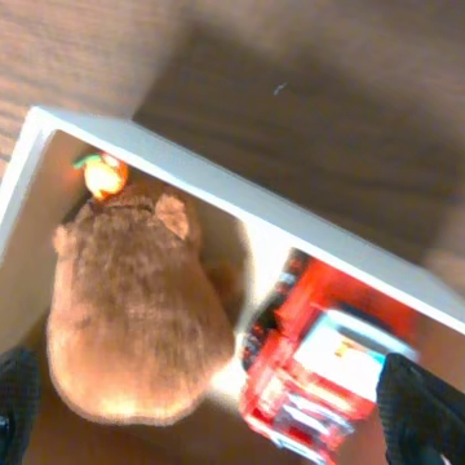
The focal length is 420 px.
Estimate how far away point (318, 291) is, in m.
0.192
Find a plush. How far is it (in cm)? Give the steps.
Pixel: (138, 331)
Opposite edges: (52, 302), (221, 302)
Apparent span = 221 − 52 = 169 px
Actual span ≈ 8.0 cm
Depth = focal length × actual span / apparent span = 420 × 8.0 / 169 = 19.9 cm
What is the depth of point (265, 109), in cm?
22.8
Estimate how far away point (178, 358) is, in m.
0.186
